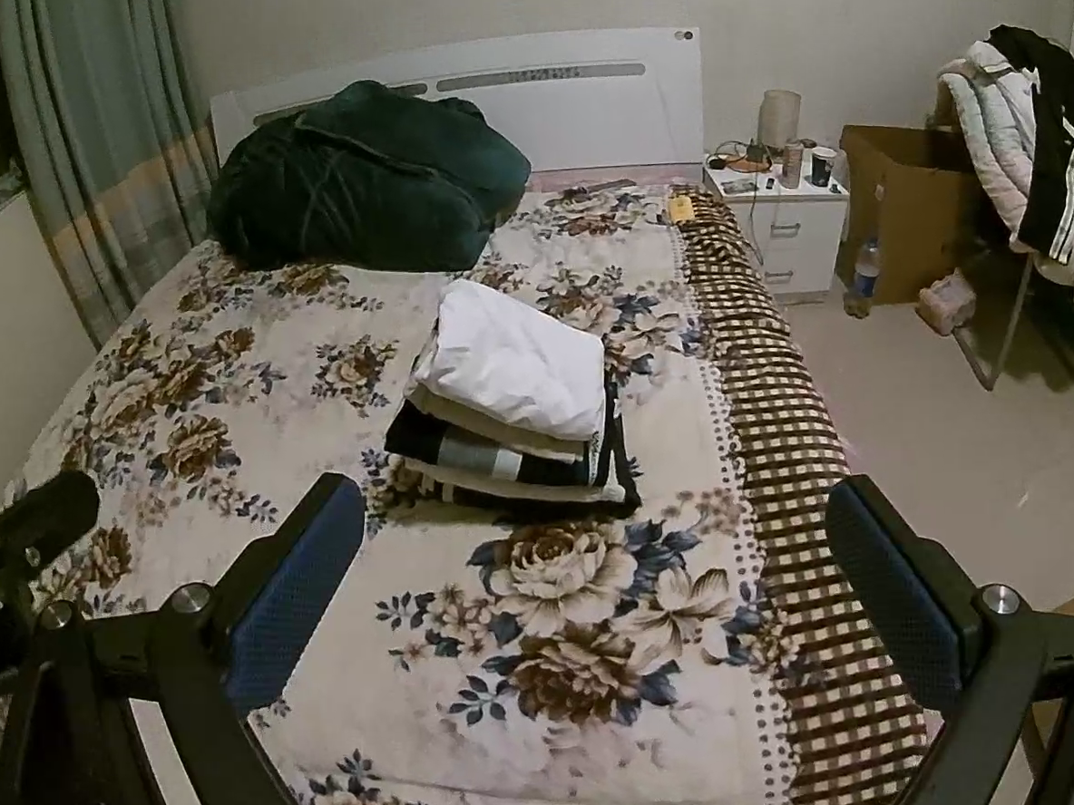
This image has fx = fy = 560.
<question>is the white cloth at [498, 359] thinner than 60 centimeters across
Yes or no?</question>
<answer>yes</answer>
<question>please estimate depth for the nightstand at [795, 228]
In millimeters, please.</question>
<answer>2131 millimeters</answer>
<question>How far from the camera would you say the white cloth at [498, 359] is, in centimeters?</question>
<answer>80.7 centimeters</answer>
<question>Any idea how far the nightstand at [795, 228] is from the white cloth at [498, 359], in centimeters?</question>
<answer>169.3 centimeters</answer>
